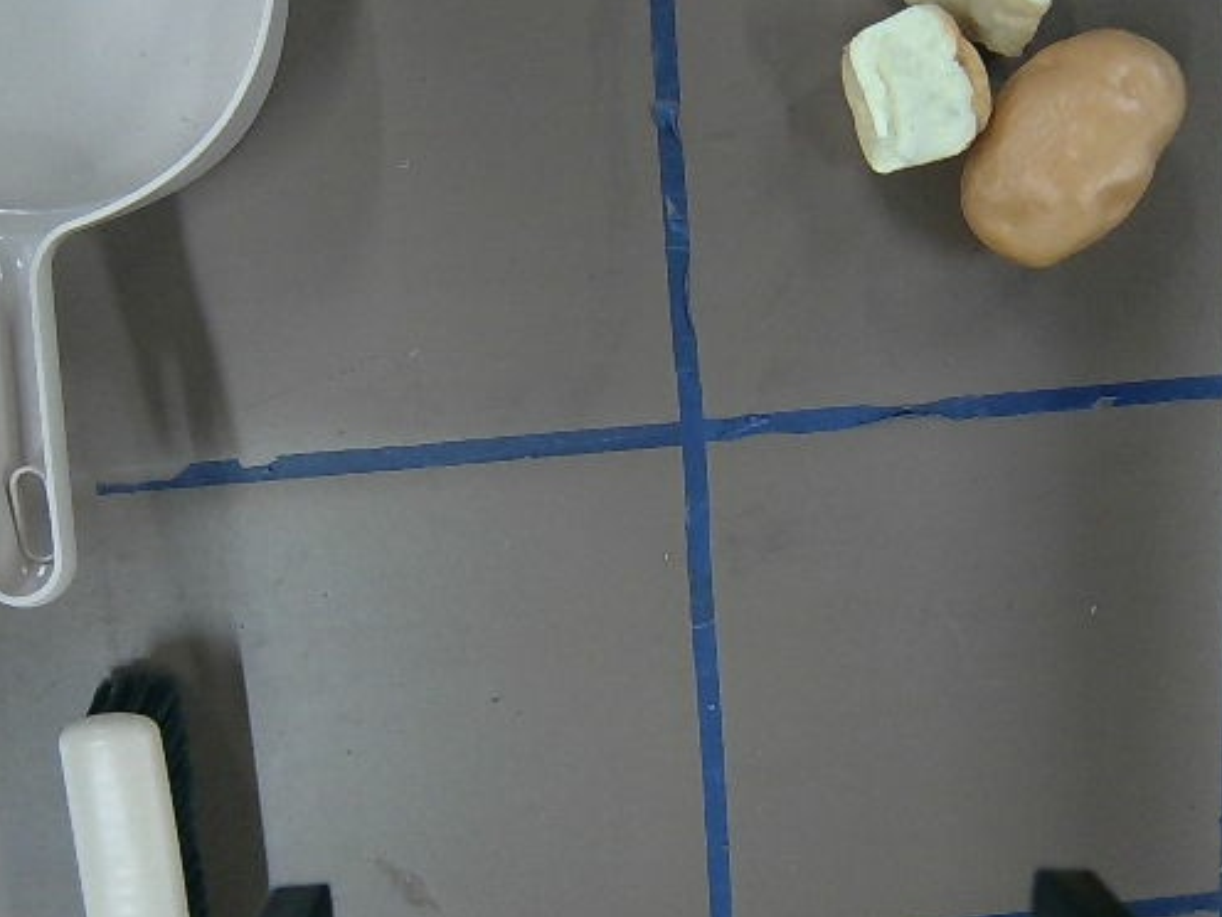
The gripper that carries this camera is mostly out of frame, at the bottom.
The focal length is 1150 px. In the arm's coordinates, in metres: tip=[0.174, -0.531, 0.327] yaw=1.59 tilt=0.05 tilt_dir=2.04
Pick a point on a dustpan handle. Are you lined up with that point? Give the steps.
Dustpan handle: pixel (23, 504)
Going straight down, the gripper lands at: (585, 557)
Offset right in the image ~ -0.200 m
Offset up in the image ~ 0.037 m
Image right, in the arm's axes = (cos(yaw), sin(yaw)) = (cos(1.59), sin(1.59)) = (-0.019, 1.000)
Image up, in the arm's axes = (-sin(yaw), cos(yaw)) = (-1.000, -0.019)
Move = offset right * image right + offset up * image up = -0.200 * (-0.019, 1.000) + 0.037 * (-1.000, -0.019) = (-0.033, -0.201) m
Target = tip + move = (0.174, -0.531) + (-0.033, -0.201) = (0.141, -0.732) m
Length of the move = sqrt((-0.033)**2 + (-0.201)**2) = 0.204 m
Lined up (within 0.02 m)? 0.204 >= 0.02, so no
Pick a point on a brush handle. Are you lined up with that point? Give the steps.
Brush handle: pixel (117, 772)
Going straight down, the gripper lands at: (585, 557)
Offset right in the image ~ -0.184 m
Offset up in the image ~ -0.070 m
Image right, in the arm's axes = (cos(yaw), sin(yaw)) = (cos(1.59), sin(1.59)) = (-0.019, 1.000)
Image up, in the arm's axes = (-sin(yaw), cos(yaw)) = (-1.000, -0.019)
Move = offset right * image right + offset up * image up = -0.184 * (-0.019, 1.000) + (-0.070) * (-1.000, -0.019) = (0.073, -0.183) m
Target = tip + move = (0.174, -0.531) + (0.073, -0.183) = (0.247, -0.714) m
Length of the move = sqrt(0.073**2 + (-0.183)**2) = 0.197 m
Lined up (within 0.02 m)? 0.197 >= 0.02, so no
